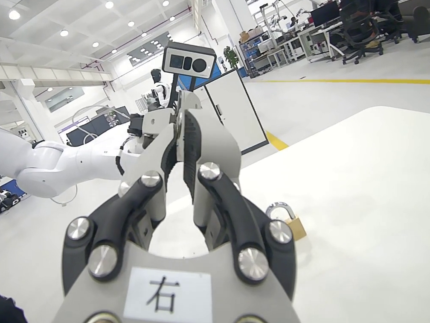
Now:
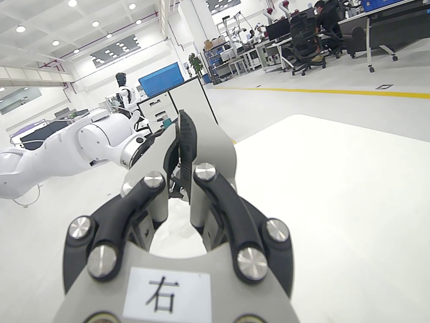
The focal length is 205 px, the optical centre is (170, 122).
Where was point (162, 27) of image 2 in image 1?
[196, 22]
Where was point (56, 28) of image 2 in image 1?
[96, 30]
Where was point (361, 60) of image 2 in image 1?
[426, 44]
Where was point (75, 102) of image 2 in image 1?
[114, 100]
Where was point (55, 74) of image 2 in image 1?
[95, 74]
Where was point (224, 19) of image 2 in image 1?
[261, 7]
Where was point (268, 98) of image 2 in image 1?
[316, 90]
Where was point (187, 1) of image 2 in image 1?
out of view
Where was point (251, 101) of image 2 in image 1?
[295, 94]
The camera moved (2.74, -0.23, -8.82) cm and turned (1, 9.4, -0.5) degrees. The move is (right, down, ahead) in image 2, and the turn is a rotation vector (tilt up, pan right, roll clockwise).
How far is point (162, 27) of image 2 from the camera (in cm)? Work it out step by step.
Match in image 1: (196, 22)
Lens distortion: small
Corrected for the turn = (196, 22) rotated by (-1, -9.4, 0.5) degrees = (163, 27)
Parallax in x = 163 - 162 = 1 px, too small to triangulate
Depth ≈ 604.7 cm
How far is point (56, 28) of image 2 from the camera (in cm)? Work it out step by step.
Match in image 1: (96, 30)
Lens distortion: small
Corrected for the turn = (96, 30) rotated by (-1, -9.4, 0.5) degrees = (57, 27)
Parallax in x = 57 - 56 = 1 px, too small to triangulate
Depth ≈ 491.4 cm
